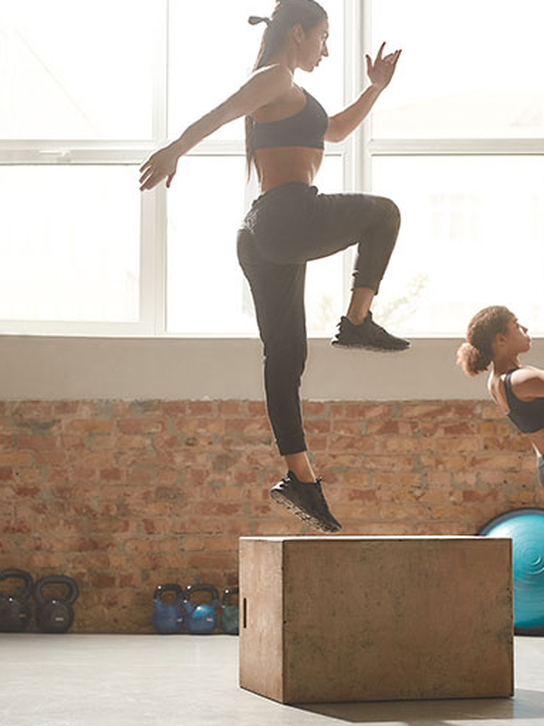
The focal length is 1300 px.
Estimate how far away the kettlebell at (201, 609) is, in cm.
640.6
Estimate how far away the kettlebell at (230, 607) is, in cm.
645.3
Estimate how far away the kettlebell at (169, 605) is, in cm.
646.5
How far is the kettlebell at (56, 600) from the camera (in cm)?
640.8
